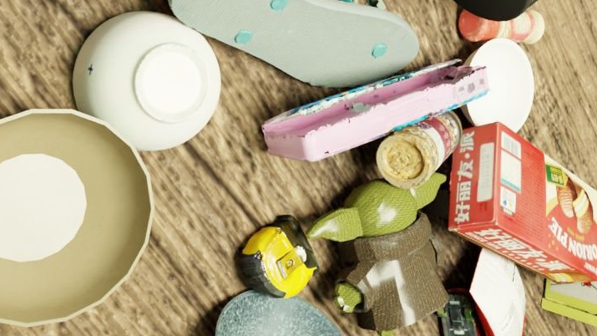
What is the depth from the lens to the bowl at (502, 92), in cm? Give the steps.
Edges: (508, 39), (509, 128)
Physical size across the line of sight ≈ 9.9 cm
Apparent size = √((509 − 508)² + (128 − 39)²) = 89 px
Focal length ≈ 770 px
Distance from the camera = focal length × physical size ÷ apparent size = 770 × 9.9 ÷ 89 = 85.7 cm
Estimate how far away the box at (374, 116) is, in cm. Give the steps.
Edges: (267, 148), (487, 74)
Physical size across the line of sight ≈ 22.1 cm
Apparent size = √((487 − 267)² + (148 − 74)²) = 232 px
Distance from the camera = focal length × physical size ÷ apparent size = 770 × 22.1 ÷ 232 = 73.3 cm
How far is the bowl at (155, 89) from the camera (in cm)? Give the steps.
Edges: (71, 80), (221, 80)
Physical size across the line of sight ≈ 11.7 cm
Apparent size = 221 − 71 = 150 px
Distance from the camera = focal length × physical size ÷ apparent size = 770 × 11.7 ÷ 150 = 60.1 cm
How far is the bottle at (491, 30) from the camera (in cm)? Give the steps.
Edges: (457, 26), (544, 26)
Physical size across the line of sight ≈ 9.8 cm
Apparent size = 544 − 457 = 87 px
Distance from the camera = focal length × physical size ÷ apparent size = 770 × 9.8 ÷ 87 = 86.7 cm
